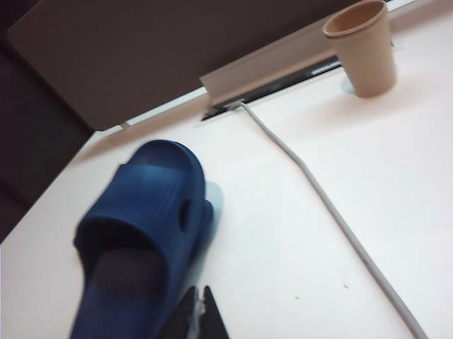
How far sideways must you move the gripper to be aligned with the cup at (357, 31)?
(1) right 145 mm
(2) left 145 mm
(1)
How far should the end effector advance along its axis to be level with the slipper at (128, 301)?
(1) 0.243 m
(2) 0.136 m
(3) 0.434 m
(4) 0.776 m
(2)
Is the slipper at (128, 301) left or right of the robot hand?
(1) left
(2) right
(1)
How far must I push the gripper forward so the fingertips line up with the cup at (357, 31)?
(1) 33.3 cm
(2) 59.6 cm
(1)
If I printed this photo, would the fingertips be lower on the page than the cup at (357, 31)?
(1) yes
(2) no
(1)
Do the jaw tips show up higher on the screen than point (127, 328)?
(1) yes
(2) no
(1)
